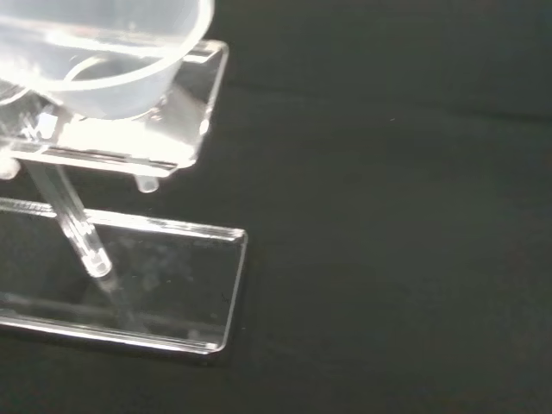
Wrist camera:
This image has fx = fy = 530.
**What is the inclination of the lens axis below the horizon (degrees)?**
54

